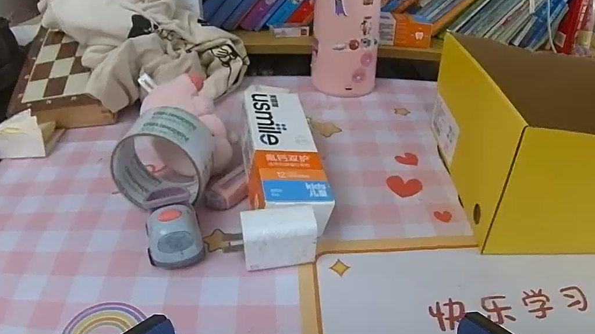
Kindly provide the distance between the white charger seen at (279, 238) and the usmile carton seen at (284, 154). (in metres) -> 0.080 metres
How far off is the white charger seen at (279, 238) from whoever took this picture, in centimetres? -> 29.5 centimetres
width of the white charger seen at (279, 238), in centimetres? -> 5.2 centimetres
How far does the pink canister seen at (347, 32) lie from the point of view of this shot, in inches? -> 19.5 inches
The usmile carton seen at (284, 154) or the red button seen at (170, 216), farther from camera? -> the usmile carton
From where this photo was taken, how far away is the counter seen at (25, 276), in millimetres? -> 294 millimetres
